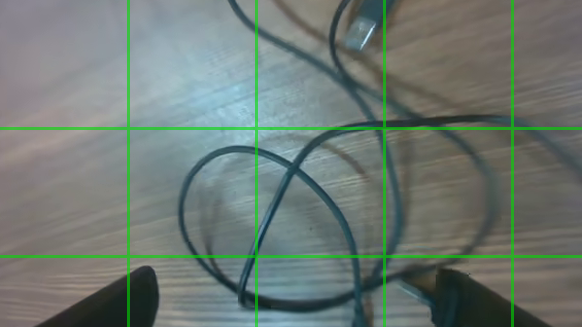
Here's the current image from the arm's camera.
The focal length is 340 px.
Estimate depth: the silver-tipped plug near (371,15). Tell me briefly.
About 0.183 meters from the camera.
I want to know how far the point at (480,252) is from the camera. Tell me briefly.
Roughly 0.183 meters from the viewpoint.
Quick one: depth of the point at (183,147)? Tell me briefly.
It's roughly 0.251 meters from the lens.
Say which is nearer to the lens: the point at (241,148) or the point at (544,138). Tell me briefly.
The nearer one is the point at (544,138).
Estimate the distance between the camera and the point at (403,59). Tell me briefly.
About 0.181 meters from the camera.
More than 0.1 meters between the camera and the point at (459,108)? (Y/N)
Y.
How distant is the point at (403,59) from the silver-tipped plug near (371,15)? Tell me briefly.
Approximately 0.030 meters.
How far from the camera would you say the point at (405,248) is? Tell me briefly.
I'd say 0.199 meters.
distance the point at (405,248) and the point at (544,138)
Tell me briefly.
Roughly 0.094 meters.
